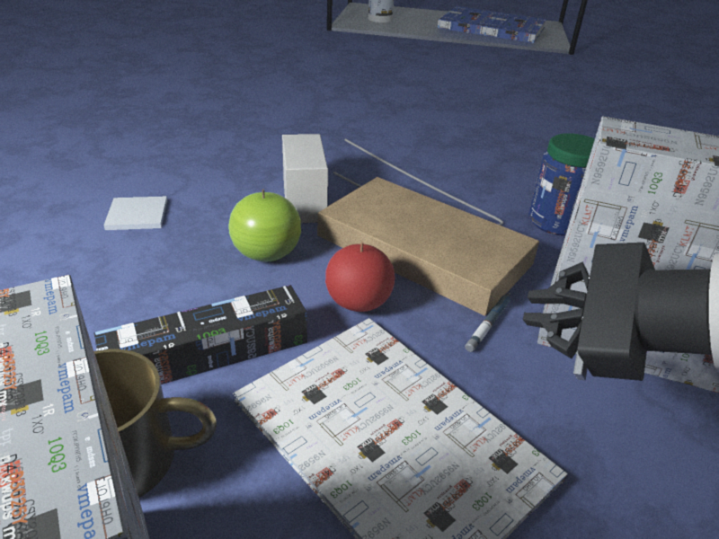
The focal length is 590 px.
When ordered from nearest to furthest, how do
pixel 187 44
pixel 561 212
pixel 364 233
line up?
pixel 364 233, pixel 561 212, pixel 187 44

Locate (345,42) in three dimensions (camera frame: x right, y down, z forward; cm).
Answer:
(-3.2, -52.1, 136.3)

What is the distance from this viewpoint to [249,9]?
1.563m

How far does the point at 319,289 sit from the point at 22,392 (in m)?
0.410

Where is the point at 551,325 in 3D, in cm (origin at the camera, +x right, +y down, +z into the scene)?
(14.7, 4.3, 45.4)

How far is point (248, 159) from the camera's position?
2.855ft

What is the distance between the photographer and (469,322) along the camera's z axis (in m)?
0.602

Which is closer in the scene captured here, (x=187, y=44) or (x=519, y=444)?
(x=519, y=444)

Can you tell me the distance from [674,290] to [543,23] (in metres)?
1.275

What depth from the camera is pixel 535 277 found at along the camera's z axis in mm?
670

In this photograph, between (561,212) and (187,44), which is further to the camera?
(187,44)

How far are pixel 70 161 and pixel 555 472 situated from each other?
0.746m

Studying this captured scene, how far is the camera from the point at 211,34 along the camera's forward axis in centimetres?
136.5

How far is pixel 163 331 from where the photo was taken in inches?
20.13

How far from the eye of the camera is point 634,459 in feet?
1.569

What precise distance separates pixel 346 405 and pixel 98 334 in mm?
219

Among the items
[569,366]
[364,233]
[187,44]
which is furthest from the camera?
[187,44]

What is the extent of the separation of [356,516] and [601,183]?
315mm

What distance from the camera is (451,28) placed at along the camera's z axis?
1461mm

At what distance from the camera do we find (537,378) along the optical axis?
54.5cm

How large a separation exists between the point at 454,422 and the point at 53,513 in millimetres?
346

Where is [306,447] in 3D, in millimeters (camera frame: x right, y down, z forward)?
(-42, 138, 461)
